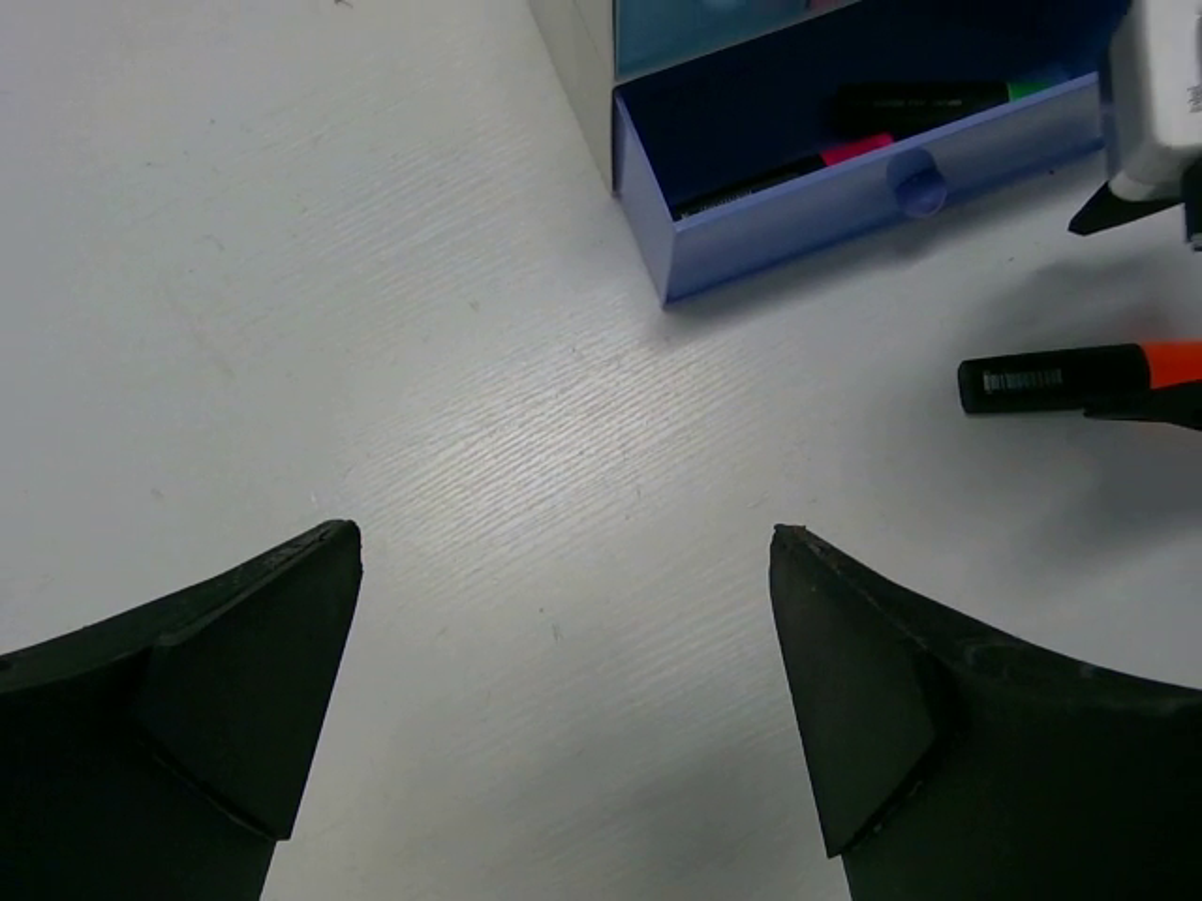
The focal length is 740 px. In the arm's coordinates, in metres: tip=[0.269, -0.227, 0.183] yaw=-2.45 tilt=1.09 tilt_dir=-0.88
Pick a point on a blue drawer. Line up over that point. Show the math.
Blue drawer: pixel (720, 121)
Where the gripper would land: (578, 578)
Error right in the picture ~ 0.067 m
Error up in the picture ~ 0.213 m
Picture right, in the arm's axes = (cos(yaw), sin(yaw)) = (cos(-2.45), sin(-2.45)) = (-0.770, -0.638)
Picture up, in the arm's axes = (-sin(yaw), cos(yaw)) = (0.638, -0.770)
Move = error right * picture right + error up * picture up = 0.067 * (-0.770, -0.638) + 0.213 * (0.638, -0.770) = (0.084, -0.207) m
Goal = tip + move = (0.269, -0.227) + (0.084, -0.207) = (0.353, -0.434) m
Distance to move = sqrt(0.084**2 + (-0.207)**2) = 0.223 m
Lined up already (within 0.02 m)? 0.223 >= 0.02, so no
